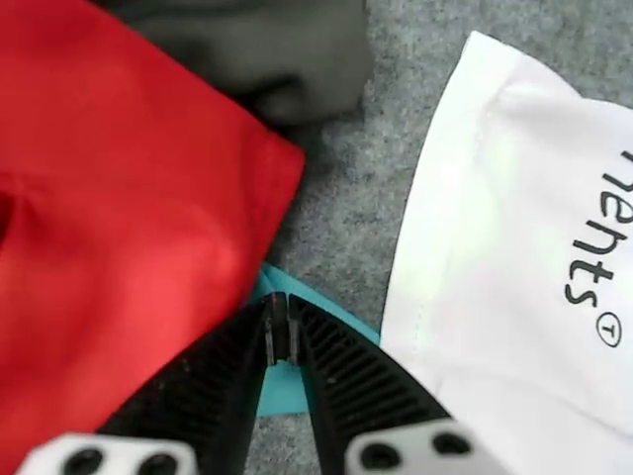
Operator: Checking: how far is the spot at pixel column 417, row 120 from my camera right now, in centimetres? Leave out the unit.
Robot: 15.5
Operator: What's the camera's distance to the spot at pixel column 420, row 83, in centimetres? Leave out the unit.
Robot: 15.6
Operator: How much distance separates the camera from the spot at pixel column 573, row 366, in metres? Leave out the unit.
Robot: 0.154
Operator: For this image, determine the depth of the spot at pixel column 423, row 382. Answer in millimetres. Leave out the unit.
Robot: 152
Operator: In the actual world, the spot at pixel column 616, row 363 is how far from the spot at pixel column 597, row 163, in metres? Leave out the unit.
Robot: 0.069
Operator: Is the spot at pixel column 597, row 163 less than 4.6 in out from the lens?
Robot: No
